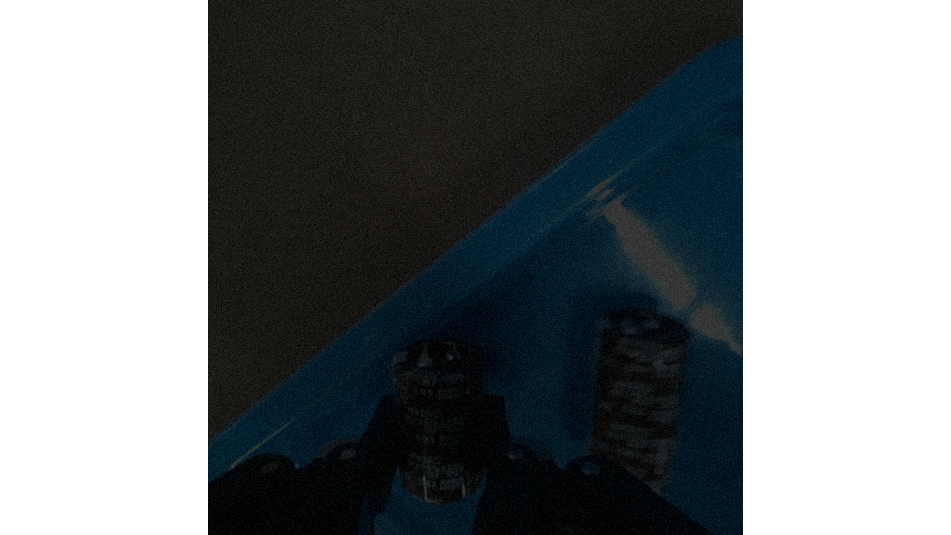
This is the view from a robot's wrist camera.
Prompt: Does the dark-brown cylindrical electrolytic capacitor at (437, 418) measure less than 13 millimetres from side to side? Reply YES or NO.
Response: NO

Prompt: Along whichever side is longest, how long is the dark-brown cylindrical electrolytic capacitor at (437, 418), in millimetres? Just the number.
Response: 52

